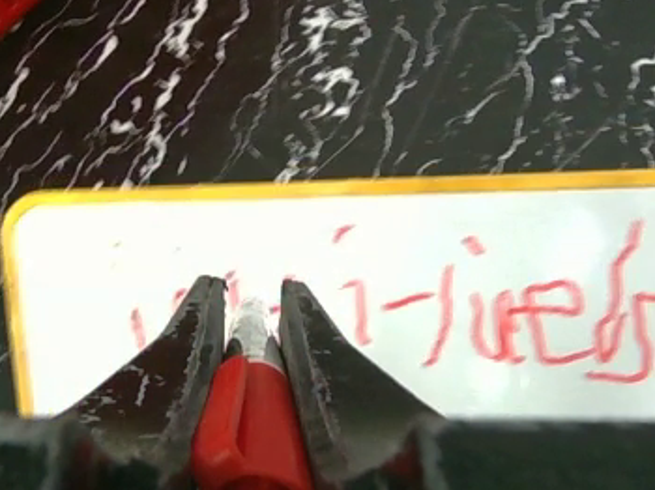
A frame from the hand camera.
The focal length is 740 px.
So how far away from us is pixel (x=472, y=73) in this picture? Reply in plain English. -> Looks like 46.3cm.
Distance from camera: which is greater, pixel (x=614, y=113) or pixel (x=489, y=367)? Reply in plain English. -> pixel (x=614, y=113)
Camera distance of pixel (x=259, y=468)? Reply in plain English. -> It's 7.4cm away.
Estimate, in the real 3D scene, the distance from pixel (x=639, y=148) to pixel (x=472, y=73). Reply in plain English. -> Looks like 10.7cm.
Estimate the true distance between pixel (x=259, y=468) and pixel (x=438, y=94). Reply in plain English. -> roughly 41.1cm
